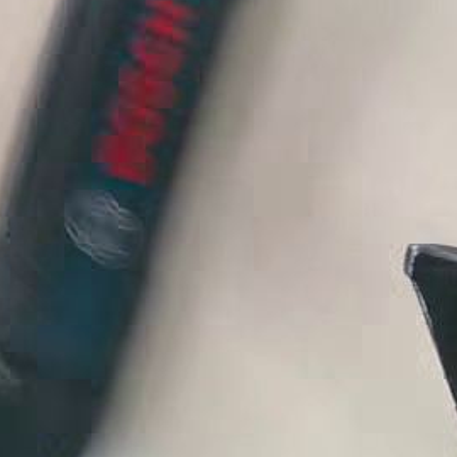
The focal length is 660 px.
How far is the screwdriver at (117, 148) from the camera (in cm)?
14.5
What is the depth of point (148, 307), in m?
0.146
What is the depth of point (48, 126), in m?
0.137
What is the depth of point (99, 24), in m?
0.135
